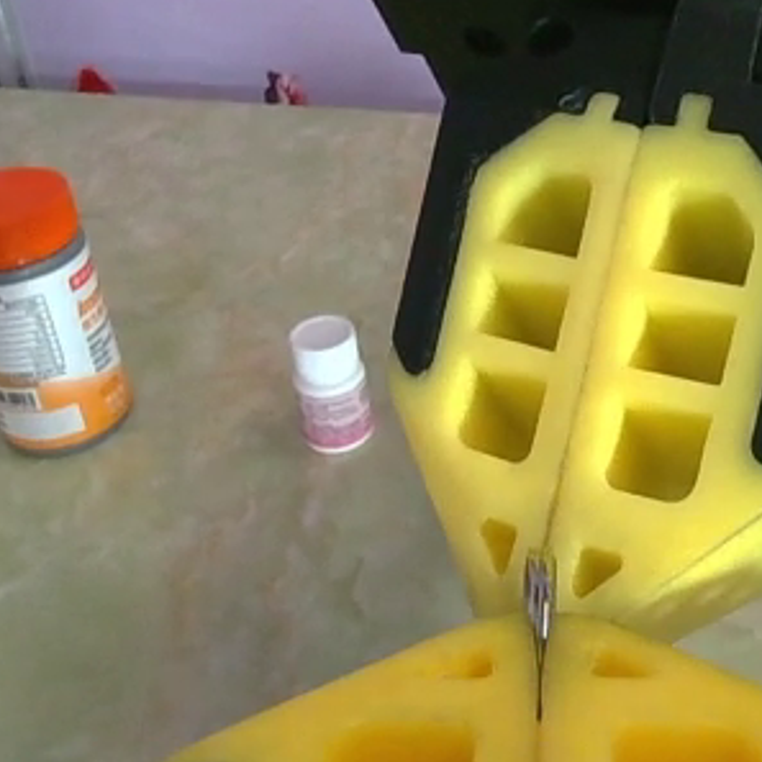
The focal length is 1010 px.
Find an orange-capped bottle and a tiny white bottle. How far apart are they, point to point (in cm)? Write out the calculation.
Orange-capped bottle: pixel (24, 314), depth ≈ 37.7 cm
Tiny white bottle: pixel (329, 386), depth ≈ 39.6 cm
Offset in the image plane ≈ 11.5 cm
Depth offset = 39.6 − 37.7 = 1.9 cm
Total distance = √(offset in the image plane² + depth offset²) = √(11.5² + 1.9²) = 11.7 cm
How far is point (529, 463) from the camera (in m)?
0.112
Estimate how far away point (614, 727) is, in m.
0.070
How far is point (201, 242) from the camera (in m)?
0.569
